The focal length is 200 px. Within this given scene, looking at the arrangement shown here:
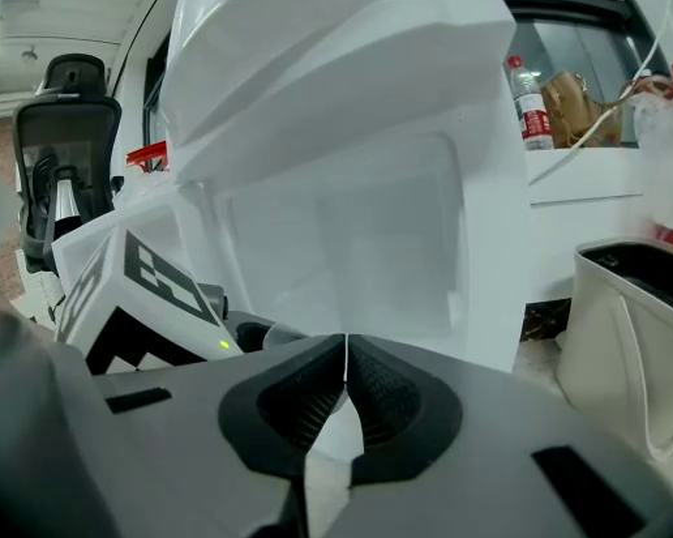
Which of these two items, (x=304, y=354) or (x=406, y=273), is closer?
(x=304, y=354)

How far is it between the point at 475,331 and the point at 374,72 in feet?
0.56

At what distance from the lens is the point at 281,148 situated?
135 mm

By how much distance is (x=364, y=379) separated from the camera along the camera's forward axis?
0.307ft

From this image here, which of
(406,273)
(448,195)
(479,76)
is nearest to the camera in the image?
(479,76)

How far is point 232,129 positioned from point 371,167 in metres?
0.20

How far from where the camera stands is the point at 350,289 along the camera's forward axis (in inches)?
14.21

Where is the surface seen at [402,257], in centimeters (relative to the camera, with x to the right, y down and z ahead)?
(10.1, -1.6, 29.3)

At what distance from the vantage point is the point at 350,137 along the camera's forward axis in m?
0.11

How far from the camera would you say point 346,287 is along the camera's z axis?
0.36 m

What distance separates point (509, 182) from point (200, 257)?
0.29 metres

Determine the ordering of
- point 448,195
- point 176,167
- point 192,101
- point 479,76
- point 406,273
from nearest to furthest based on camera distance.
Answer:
point 479,76 → point 192,101 → point 176,167 → point 448,195 → point 406,273

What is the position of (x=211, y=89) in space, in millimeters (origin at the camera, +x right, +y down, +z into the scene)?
(-85, -113, 87)

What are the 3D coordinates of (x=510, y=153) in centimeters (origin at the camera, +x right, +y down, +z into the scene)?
(9.2, -5.9, 7.1)

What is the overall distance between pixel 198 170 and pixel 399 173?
0.24 meters

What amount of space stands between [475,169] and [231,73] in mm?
153

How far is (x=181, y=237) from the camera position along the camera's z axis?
0.20m

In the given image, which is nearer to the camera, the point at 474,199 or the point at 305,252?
the point at 474,199

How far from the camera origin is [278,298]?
281 millimetres

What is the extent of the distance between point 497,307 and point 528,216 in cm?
6.1

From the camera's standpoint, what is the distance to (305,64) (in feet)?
0.21

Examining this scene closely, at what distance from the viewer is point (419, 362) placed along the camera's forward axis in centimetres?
7.7
